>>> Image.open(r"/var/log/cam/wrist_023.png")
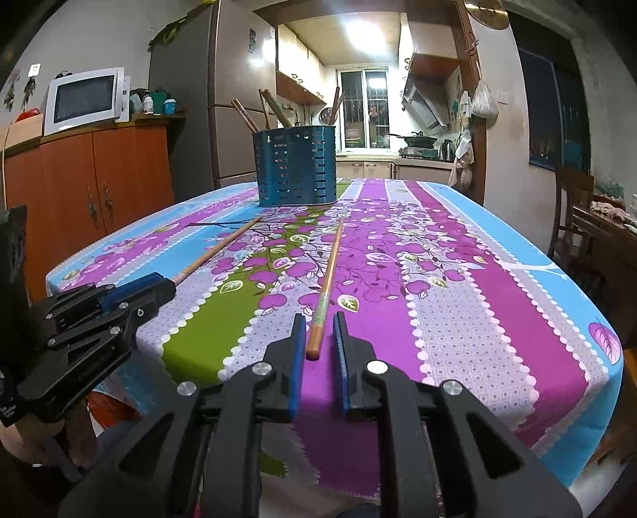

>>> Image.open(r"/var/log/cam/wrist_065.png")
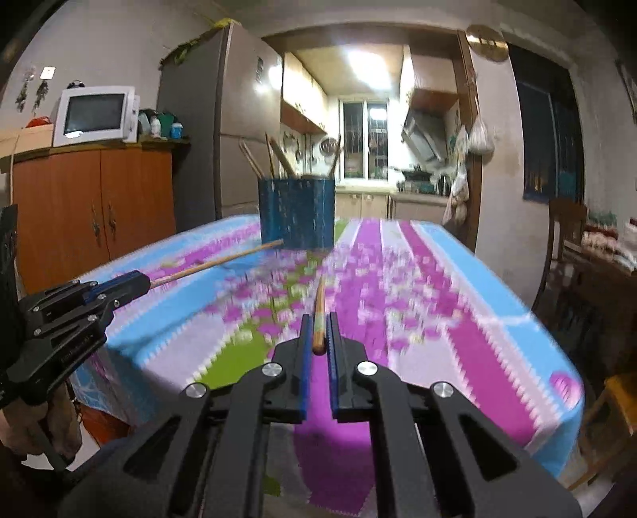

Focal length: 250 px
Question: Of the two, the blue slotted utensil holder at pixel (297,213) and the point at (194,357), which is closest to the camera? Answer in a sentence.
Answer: The nearer one is the point at (194,357).

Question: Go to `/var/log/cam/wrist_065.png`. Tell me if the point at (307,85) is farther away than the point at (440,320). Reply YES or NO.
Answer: YES

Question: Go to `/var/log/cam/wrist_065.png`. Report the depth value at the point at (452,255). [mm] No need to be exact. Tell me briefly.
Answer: 439 millimeters, roughly.

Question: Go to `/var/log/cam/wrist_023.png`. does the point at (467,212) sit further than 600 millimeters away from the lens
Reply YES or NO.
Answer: NO

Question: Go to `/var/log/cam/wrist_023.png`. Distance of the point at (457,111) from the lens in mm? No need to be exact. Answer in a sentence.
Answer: That's 1495 millimeters.

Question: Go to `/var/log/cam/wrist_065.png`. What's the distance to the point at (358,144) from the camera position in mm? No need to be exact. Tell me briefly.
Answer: Roughly 3454 millimeters from the viewpoint.

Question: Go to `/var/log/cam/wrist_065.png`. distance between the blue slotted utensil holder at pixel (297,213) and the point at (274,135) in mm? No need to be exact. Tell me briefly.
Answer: Approximately 1176 millimeters.

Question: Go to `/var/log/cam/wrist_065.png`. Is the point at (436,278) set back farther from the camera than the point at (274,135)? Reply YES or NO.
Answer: NO

